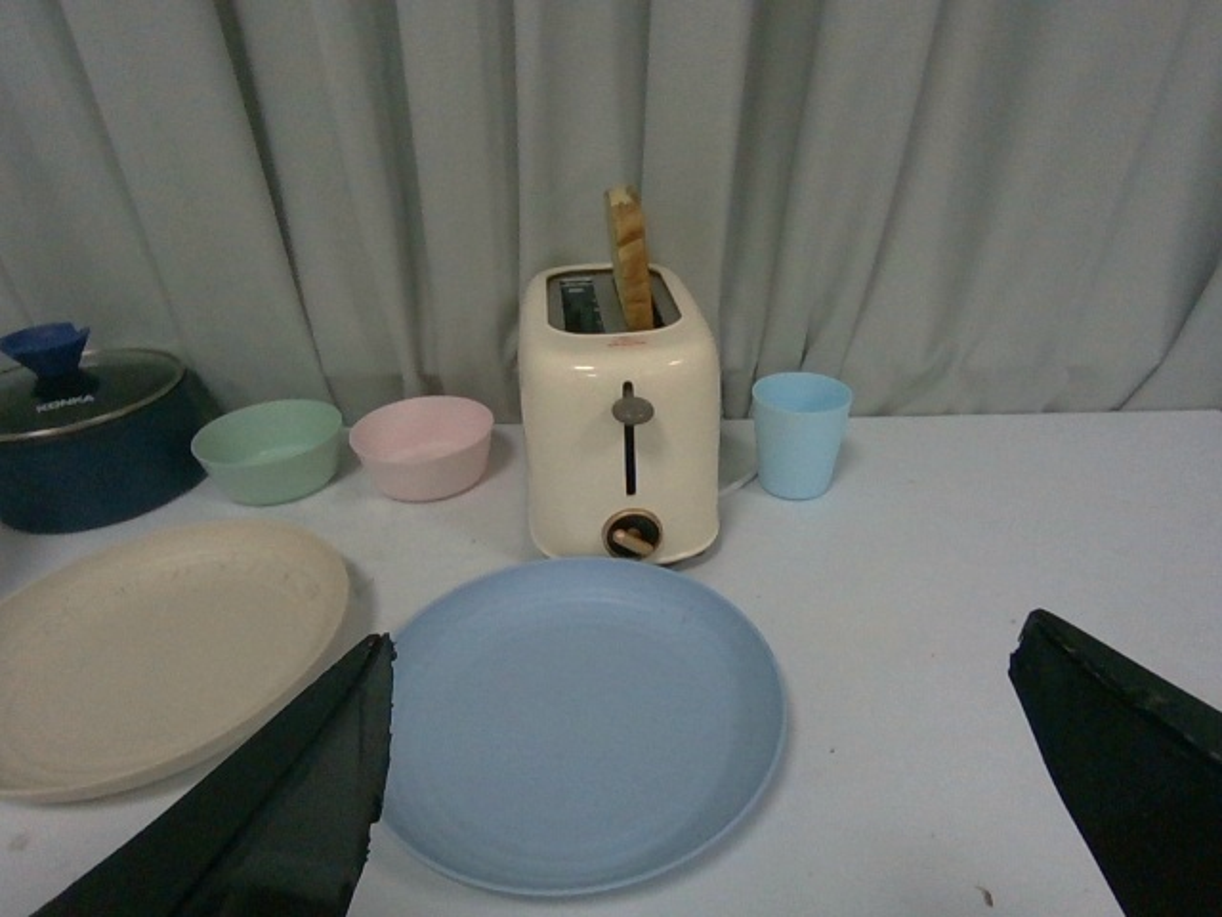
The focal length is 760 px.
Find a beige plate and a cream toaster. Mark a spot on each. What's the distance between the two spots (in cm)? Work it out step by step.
Beige plate: at (149, 654), depth ≈ 46.2 cm
Cream toaster: at (621, 405), depth ≈ 44.6 cm
Difference in the image plane ≈ 32.5 cm
Depth difference = 46.2 - 44.6 = 1.6 cm
Total distance = sqrt(difference in the image plane^2 + depth difference^2) = sqrt(32.5^2 + 1.6^2) = 32.5 cm
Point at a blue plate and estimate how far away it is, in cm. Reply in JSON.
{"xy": [587, 721], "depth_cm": 41.0}
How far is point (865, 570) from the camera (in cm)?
52.6
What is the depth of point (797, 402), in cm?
61.7
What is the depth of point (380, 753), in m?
0.09
